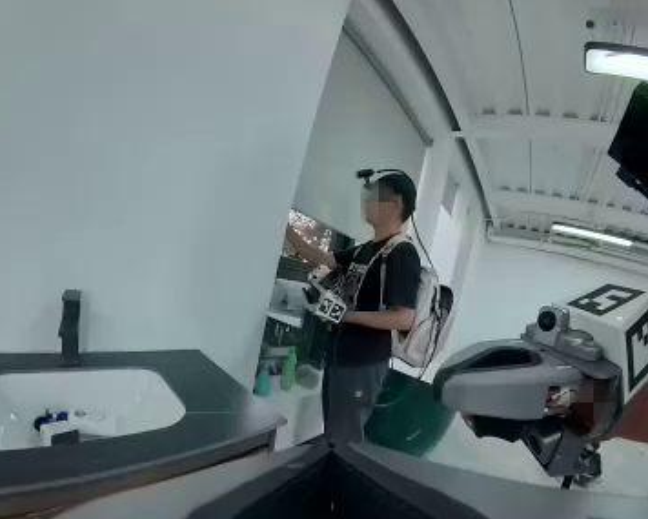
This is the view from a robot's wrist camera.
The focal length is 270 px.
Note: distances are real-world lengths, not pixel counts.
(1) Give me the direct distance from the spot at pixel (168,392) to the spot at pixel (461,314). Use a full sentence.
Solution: A straight line from the spot at pixel (168,392) to the spot at pixel (461,314) would be 4.18 meters long.
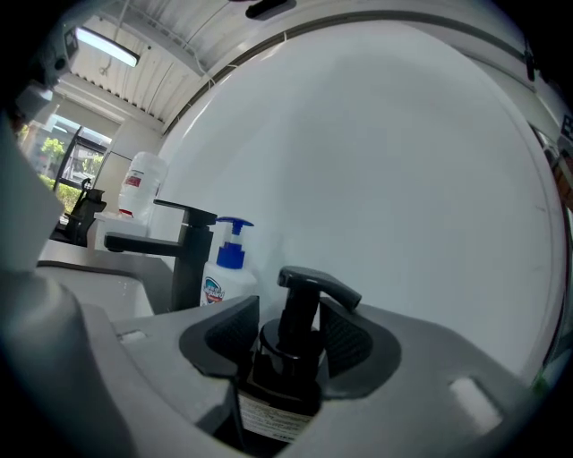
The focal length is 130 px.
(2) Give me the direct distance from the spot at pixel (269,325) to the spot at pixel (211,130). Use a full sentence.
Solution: A straight line from the spot at pixel (269,325) to the spot at pixel (211,130) would be 0.67 meters long.
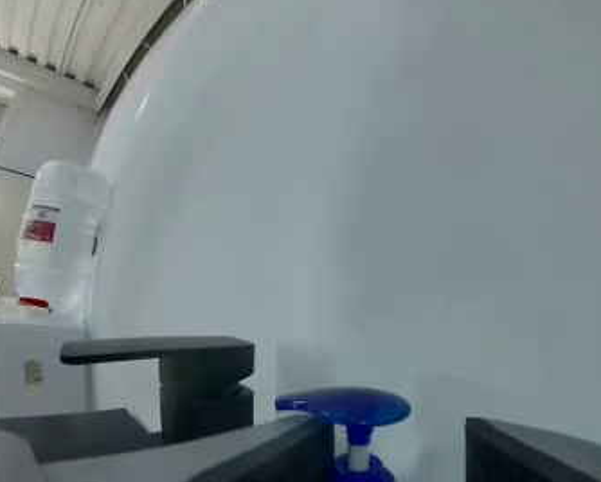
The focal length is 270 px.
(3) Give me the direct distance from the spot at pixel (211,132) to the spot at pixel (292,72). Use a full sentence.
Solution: A straight line from the spot at pixel (211,132) to the spot at pixel (292,72) would be 0.15 meters long.
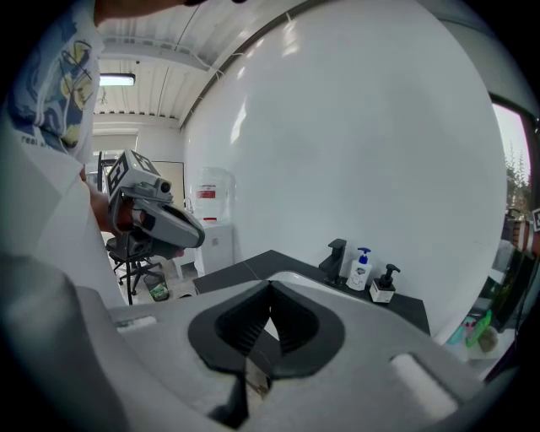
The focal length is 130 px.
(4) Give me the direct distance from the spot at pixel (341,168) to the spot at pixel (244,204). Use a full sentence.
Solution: A straight line from the spot at pixel (341,168) to the spot at pixel (244,204) would be 0.69 meters long.
